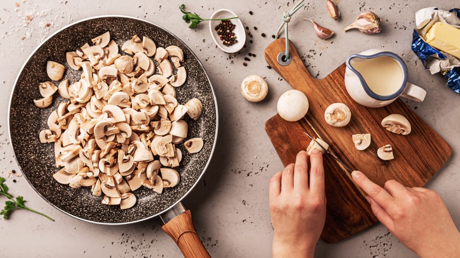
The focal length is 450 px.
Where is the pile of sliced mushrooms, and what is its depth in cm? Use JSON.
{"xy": [118, 118], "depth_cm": 56.9}
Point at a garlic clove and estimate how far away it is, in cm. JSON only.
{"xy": [366, 23], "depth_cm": 59.2}
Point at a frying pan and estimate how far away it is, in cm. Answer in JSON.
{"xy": [43, 153], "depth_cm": 61.3}
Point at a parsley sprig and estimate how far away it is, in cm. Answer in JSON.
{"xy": [196, 17], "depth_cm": 60.5}
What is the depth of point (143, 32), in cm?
60.3
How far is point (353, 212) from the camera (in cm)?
59.0
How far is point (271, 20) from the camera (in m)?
0.621
